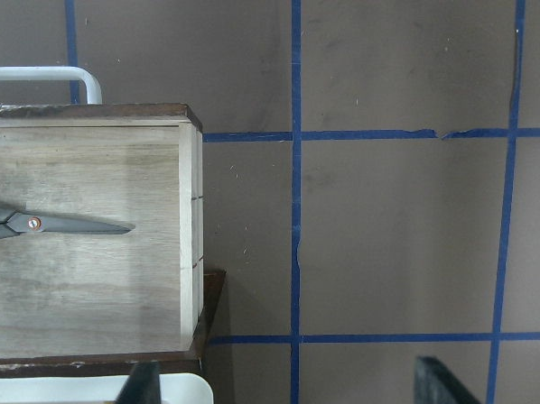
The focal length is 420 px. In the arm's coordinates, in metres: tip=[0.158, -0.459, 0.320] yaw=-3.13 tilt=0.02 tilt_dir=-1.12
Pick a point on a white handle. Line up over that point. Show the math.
White handle: at (9, 72)
Where the gripper would land: (268, 243)
Error right in the picture ~ -0.197 m
Error up in the picture ~ 0.159 m
Picture right, in the arm's axes = (cos(yaw), sin(yaw)) = (cos(-3.13), sin(-3.13)) = (-1.000, -0.012)
Picture up, in the arm's axes = (-sin(yaw), cos(yaw)) = (0.012, -1.000)
Move = error right * picture right + error up * picture up = -0.197 * (-1.000, -0.012) + 0.159 * (0.012, -1.000) = (0.199, -0.157) m
Goal = tip + move = (0.158, -0.459) + (0.199, -0.157) = (0.357, -0.616) m
Distance to move = sqrt(0.199**2 + (-0.157)**2) = 0.253 m
Already lined up (within 0.02 m)? 0.253 >= 0.02, so no
